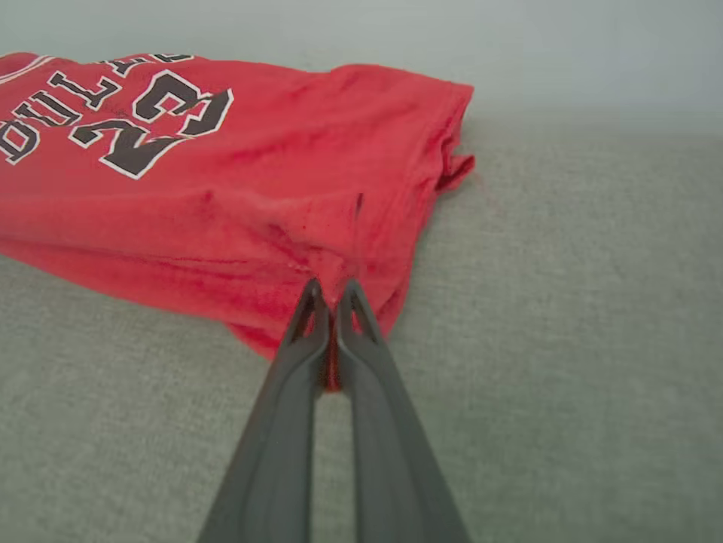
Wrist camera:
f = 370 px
depth of the surface at [41, 263]
I need it in meters. 0.169m.
depth of the surface at [623, 426]
I need it in meters. 0.140m.
depth of the surface at [94, 133]
I need it in meters. 0.207m.
depth of the surface at [329, 142]
I need it in meters. 0.205m.
depth of the surface at [504, 20]
I need it in meters. 0.308m.
